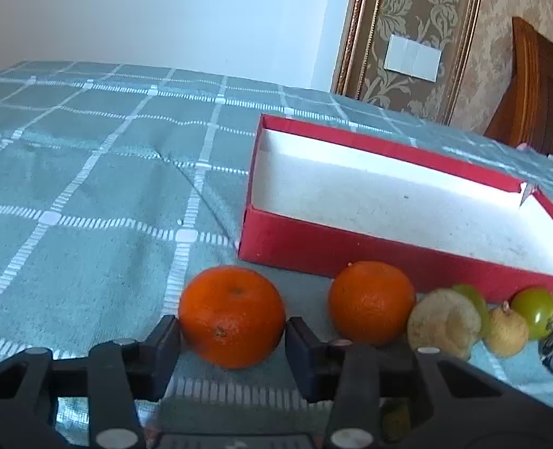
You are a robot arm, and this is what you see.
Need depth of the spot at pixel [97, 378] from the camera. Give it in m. approx. 0.078 m
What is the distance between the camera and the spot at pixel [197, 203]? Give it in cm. approx. 26.8 cm
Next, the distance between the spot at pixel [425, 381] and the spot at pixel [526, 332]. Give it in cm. approx. 15.6 cm
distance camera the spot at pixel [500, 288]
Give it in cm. approx. 22.6 cm
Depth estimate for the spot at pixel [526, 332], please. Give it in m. approx. 0.190 m
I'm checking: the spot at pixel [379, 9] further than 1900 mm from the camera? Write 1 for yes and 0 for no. 0
